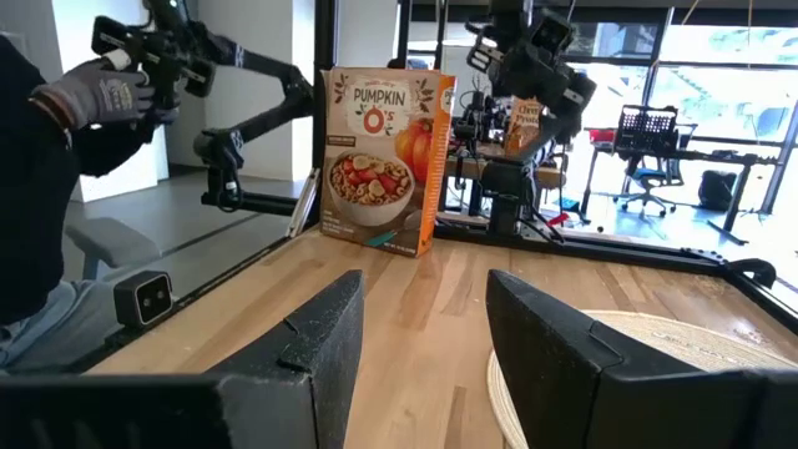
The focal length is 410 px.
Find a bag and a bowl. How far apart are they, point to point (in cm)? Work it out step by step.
Bag: pixel (716, 191), depth ≈ 352.3 cm
Bowl: pixel (369, 216), depth ≈ 69.1 cm
Difference in the image plane ≈ 285.6 cm
Depth difference = 352.3 - 69.1 = 283.2 cm
Total distance = sqrt(difference in the image plane^2 + depth difference^2) = sqrt(285.6^2 + 283.2^2) = 402.2 cm
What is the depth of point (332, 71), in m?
0.68
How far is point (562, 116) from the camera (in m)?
0.57
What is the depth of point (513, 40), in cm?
53.0
